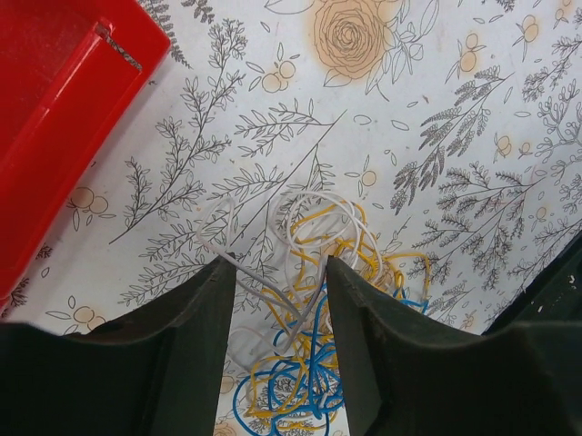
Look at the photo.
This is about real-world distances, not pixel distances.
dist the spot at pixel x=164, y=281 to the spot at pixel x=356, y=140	12.9cm
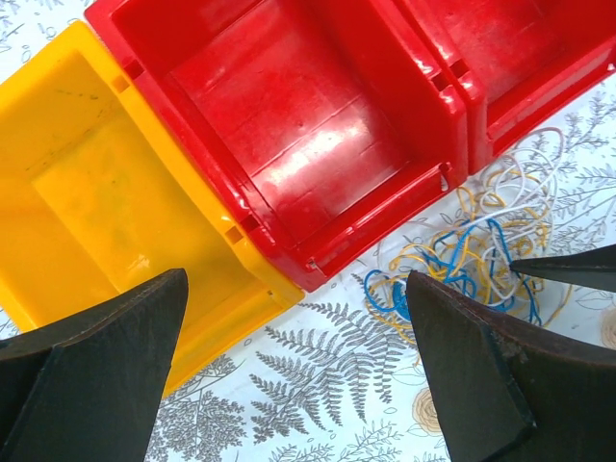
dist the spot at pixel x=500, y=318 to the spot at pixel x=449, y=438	4.0cm
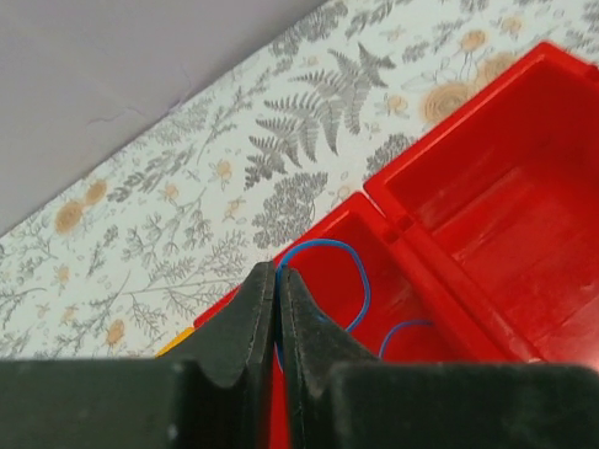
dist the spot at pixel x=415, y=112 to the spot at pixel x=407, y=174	12.2cm
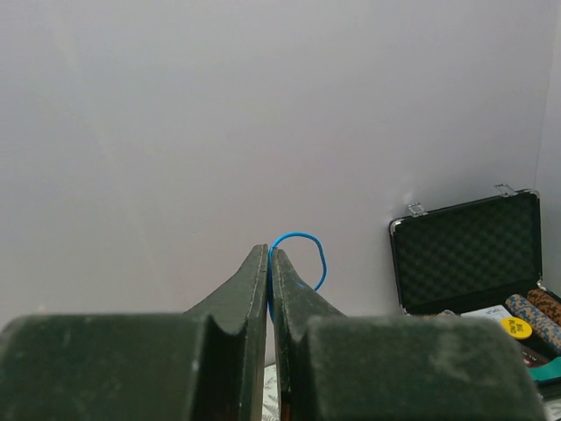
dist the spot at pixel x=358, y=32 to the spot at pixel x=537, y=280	62.1cm
